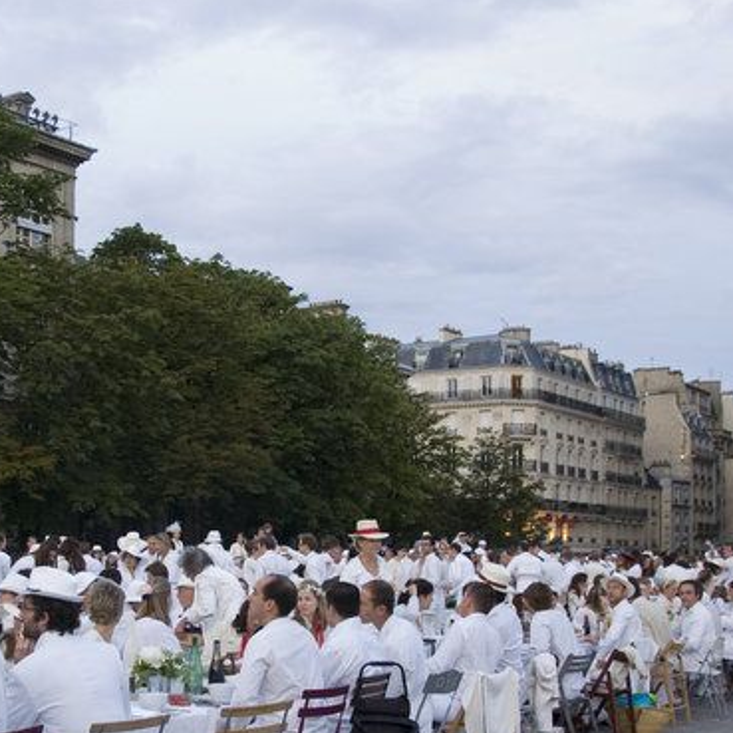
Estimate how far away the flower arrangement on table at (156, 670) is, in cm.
847.7
